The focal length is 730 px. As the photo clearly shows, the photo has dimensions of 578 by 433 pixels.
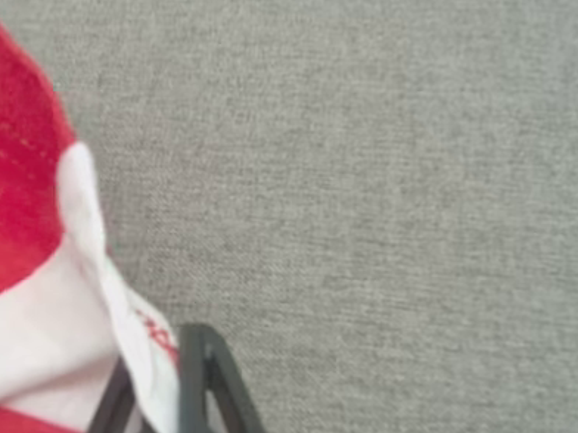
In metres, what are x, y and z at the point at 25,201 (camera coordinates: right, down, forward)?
(-0.048, -0.003, 0.128)

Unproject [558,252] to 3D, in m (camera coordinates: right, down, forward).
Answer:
(0.056, 0.008, 0.168)

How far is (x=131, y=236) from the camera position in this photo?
0.162 m

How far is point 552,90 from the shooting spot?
0.663ft

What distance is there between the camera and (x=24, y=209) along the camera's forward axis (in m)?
0.128

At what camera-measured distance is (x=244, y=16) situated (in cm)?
21.7

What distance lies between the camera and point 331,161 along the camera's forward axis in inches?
7.11

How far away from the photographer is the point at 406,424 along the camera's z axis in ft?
0.458

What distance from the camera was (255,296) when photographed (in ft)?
0.506

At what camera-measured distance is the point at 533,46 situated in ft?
0.704

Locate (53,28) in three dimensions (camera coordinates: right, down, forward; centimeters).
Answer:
(-6.8, -5.5, 21.0)

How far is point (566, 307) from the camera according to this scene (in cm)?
15.9
